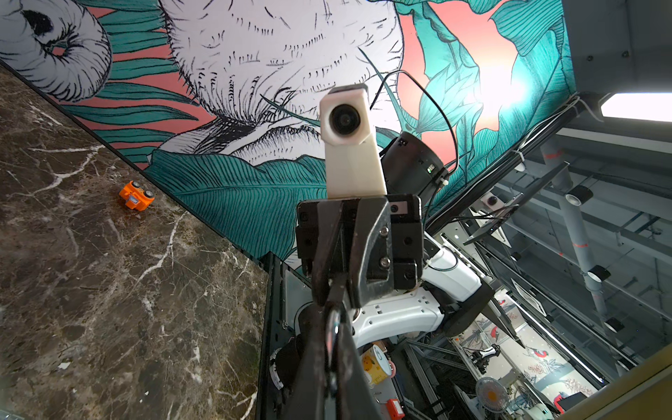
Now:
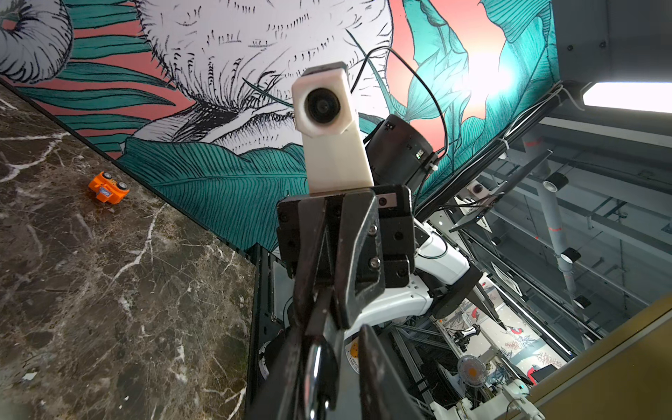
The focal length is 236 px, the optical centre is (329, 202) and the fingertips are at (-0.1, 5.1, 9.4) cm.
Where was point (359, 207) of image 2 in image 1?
[373, 209]
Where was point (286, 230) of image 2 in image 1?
[304, 228]
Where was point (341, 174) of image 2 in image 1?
[357, 182]
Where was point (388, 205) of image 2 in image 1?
[399, 212]
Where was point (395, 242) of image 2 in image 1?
[405, 246]
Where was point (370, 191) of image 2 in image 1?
[384, 197]
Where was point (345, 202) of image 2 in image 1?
[360, 205]
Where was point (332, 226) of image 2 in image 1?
[347, 228]
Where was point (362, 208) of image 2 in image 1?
[376, 210]
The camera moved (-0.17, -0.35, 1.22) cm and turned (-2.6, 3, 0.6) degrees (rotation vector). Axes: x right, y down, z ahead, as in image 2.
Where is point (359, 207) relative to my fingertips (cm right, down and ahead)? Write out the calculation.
In image 1: (373, 209)
Lens distortion: small
Without the rotation = (373, 209) rotated by (2.6, -3, -0.6) degrees = (360, 198)
Shift in y = 198 - 207 = -9 px, too small to triangulate
Depth by eye ≈ 14.4 cm
Right of the camera = (x - centre x) · depth / focal length = (359 - 329) · 14.4 / 236 = 1.8 cm
Down from the camera = (y - centre y) · depth / focal length = (207 - 202) · 14.4 / 236 = 0.3 cm
From the fingertips = (right, down, depth) - fingertips = (1.8, 0.3, 14.4) - (-0.1, 5.1, 9.4) = (1.9, -4.8, 5.0) cm
Would the fingertips close on that exact spot? no
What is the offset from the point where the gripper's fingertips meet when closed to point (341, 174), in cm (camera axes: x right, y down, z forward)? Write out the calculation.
In image 1: (357, 182)
Lens distortion: small
Without the rotation = (357, 182) rotated by (2.6, -3, -0.6) degrees = (344, 171)
Shift in x = 344 - 341 = 3 px, too small to triangulate
Depth by eye ≈ 17.9 cm
Right of the camera ≈ 1.0 cm
Down from the camera ≈ -2.0 cm
From the fingertips = (right, down, depth) - fingertips = (1.0, -2.0, 17.9) - (-0.1, 5.1, 9.4) = (1.1, -7.1, 8.5) cm
Would the fingertips close on that exact spot? no
